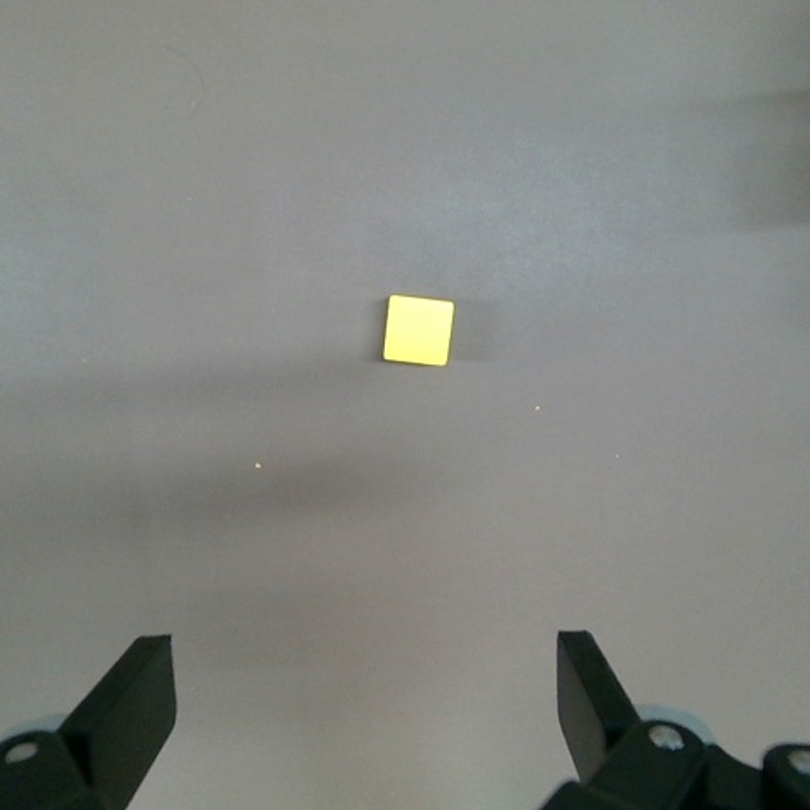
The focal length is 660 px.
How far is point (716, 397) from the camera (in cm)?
55.4
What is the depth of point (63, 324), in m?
0.550
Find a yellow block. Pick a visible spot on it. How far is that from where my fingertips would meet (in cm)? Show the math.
Where the fingertips would meet: at (366, 645), depth: about 16.4 cm
Yellow block: at (417, 321), depth: about 50.1 cm
Forward = object depth - fingertip depth = 50.1 - 16.4 = 33.7 cm
Right of the fingertips: about 1.7 cm
Down from the fingertips: about -12.6 cm
Straight-line distance = sqrt(forward^2 + right^2 + down^2) = sqrt(33.7^2 + 1.7^2 + (-12.6)^2) = 36.0 cm
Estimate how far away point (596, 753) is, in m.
0.119
